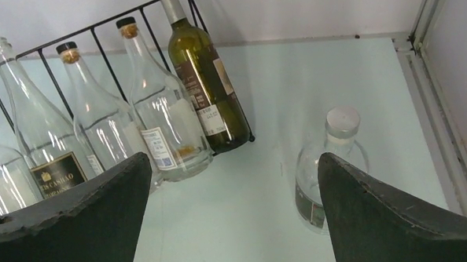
1. With 700 mm more along my pointing direction, would I still be short of the green wine bottle at 195,59? True or false?
false
2. Relative to the gripper, is the dark label at 58,174 on the left? True or false?
true
3. Compute the distance from the fingertips to the champagne-labelled bottle at 174,136. Report lengths in mm.
366 mm
4. What lateral correction lines the TCP up with the green wine bottle at 195,59 (mm)?
left 60 mm
5. Would a move to the left bring the gripper in line with the black cap at 68,46? True or false?
true
